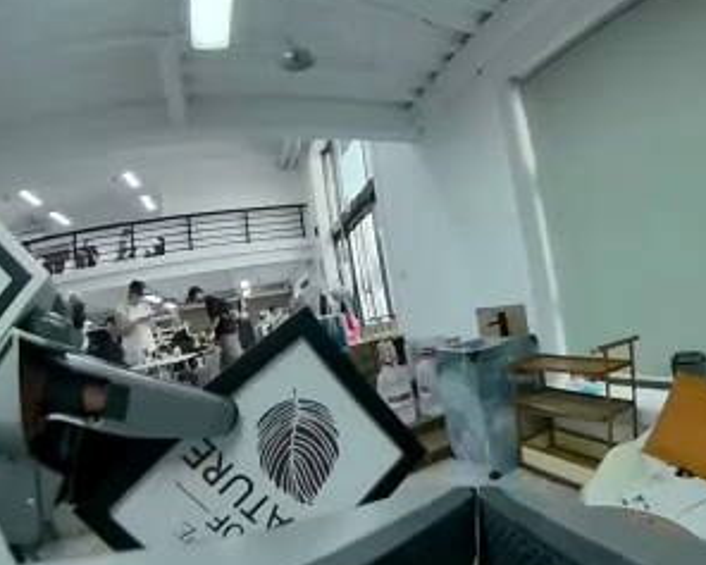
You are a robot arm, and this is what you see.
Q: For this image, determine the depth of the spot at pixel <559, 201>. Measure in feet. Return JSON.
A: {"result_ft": 6.3}
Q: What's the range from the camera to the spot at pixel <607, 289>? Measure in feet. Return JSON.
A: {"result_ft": 5.4}
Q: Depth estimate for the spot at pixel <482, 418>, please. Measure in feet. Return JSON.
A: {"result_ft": 6.0}
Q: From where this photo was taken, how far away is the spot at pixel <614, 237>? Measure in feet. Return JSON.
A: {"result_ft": 5.2}
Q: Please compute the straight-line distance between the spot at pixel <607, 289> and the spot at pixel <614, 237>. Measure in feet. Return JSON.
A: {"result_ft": 1.0}
